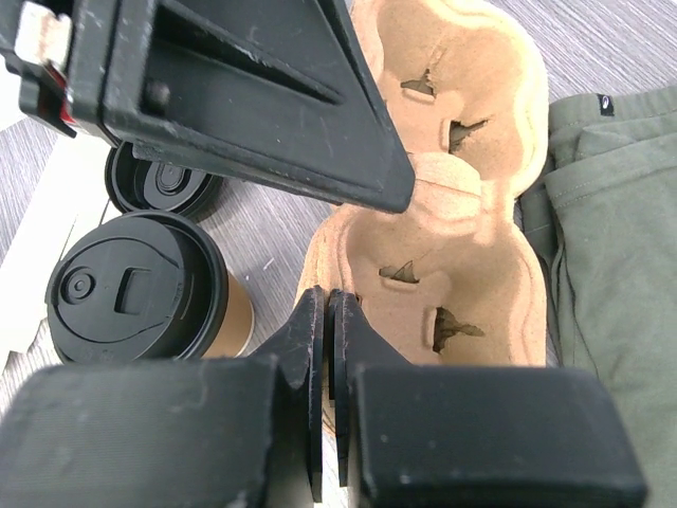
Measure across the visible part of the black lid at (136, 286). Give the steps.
Actual size ≈ 8.2 cm
Opposite edges: (48, 291), (227, 281)
Size in pixels = √((227 - 48)² + (291 - 281)²) = 179 px
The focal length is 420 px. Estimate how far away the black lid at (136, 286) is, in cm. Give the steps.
Distance = focal length · actual size / size in pixels = 420 · 8.2 / 179 = 19.2 cm
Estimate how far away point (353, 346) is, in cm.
9.5
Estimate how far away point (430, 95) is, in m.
0.231
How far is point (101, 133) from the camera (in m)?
0.081
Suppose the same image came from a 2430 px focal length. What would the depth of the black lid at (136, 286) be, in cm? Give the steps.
Distance = focal length · actual size / size in pixels = 2430 · 8.2 / 179 = 111.3 cm
